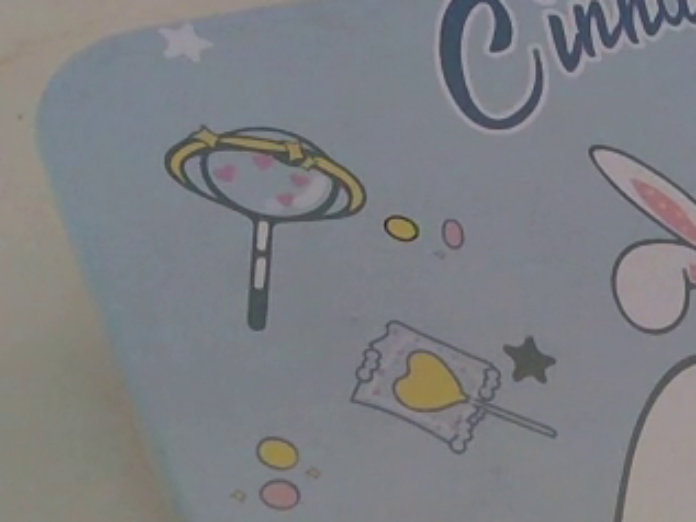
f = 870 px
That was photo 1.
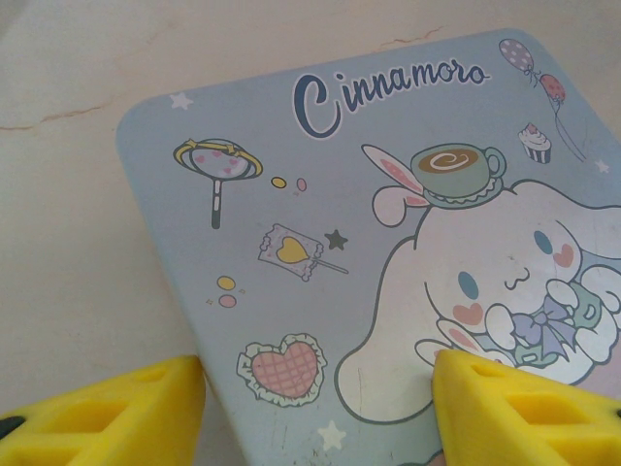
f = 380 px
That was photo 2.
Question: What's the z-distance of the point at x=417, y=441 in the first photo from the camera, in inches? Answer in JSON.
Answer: {"value_in": 4}

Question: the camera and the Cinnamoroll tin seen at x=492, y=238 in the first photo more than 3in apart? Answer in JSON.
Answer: {"value": true}

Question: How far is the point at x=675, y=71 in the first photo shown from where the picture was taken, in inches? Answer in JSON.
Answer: {"value_in": 5}

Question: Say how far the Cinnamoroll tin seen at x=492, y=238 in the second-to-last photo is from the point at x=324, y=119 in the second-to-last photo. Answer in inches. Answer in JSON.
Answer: {"value_in": 1}

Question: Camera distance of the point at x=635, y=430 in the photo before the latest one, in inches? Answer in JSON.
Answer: {"value_in": 4}

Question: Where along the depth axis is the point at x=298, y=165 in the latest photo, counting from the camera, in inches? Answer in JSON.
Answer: {"value_in": 4}

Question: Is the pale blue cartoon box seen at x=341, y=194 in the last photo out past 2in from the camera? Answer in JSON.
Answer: {"value": true}

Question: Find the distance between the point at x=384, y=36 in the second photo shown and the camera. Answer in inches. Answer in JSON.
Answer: {"value_in": 10}

